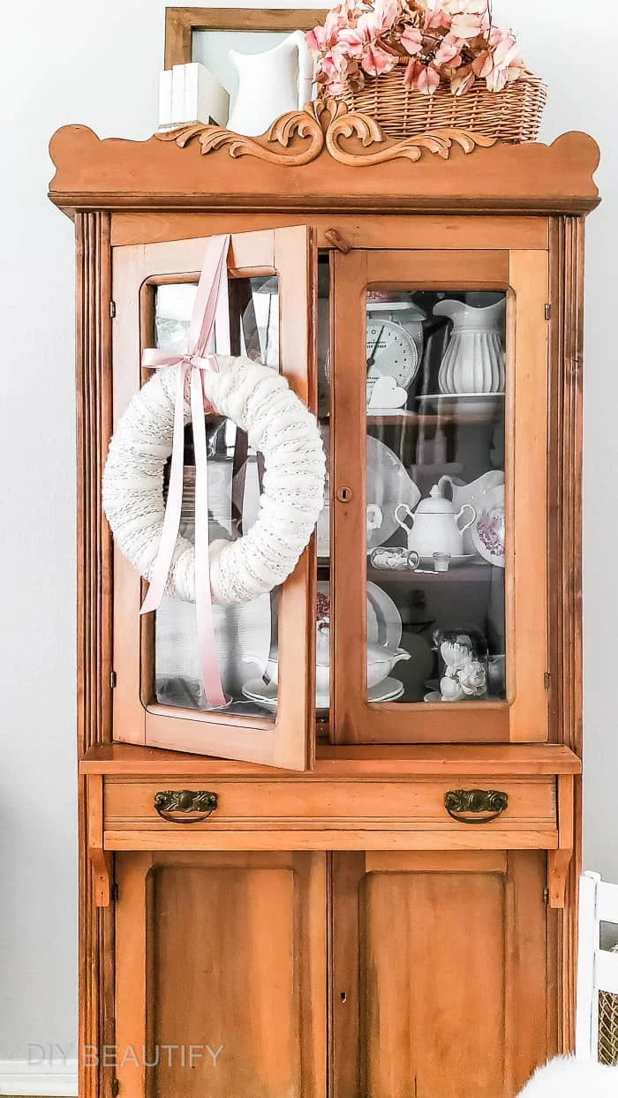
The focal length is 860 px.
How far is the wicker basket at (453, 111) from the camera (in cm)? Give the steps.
Opposite edges: (340, 100), (546, 103)
True size ~ 34.1 cm
Size in pixels = sqrt((546 - 340)**2 + (103 - 100)**2) = 206 px
Distance from the camera = focal length * true size / size in pixels = 860 * 34.1 / 206 = 142.4 cm
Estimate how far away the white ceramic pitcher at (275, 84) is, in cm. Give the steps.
Opposite edges: (303, 32), (231, 131)
True size ~ 22.6 cm
Size in pixels = sqrt((303 - 231)**2 + (131 - 32)**2) = 122 px
Distance from the camera = focal length * true size / size in pixels = 860 * 22.6 / 122 = 159.3 cm
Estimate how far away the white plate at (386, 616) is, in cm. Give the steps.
Opposite edges: (375, 583), (390, 650)
True size ~ 12.2 cm
Size in pixels = sqrt((390 - 375)**2 + (650 - 583)**2) = 69 px
Distance from the camera = focal length * true size / size in pixels = 860 * 12.2 / 69 = 152.1 cm
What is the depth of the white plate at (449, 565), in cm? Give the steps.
Opposite edges: (418, 563), (477, 563)
True size ~ 10.4 cm
Size in pixels = 477 - 418 = 59 px
Distance from the camera = focal length * true size / size in pixels = 860 * 10.4 / 59 = 151.6 cm
